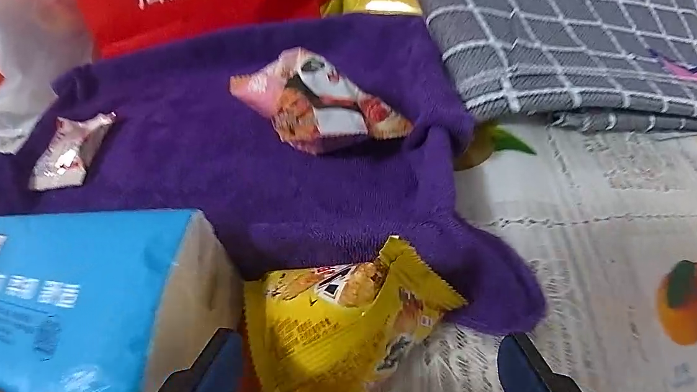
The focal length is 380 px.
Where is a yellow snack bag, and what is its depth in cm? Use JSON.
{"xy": [338, 339], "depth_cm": 12.0}
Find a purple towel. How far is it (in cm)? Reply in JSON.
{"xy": [214, 165], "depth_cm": 21.7}
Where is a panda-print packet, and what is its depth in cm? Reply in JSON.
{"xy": [323, 103], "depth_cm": 17.7}
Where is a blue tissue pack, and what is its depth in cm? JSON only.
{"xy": [71, 308], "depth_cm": 10.0}
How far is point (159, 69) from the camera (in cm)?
28.3
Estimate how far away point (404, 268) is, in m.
0.124
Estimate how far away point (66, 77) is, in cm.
26.5
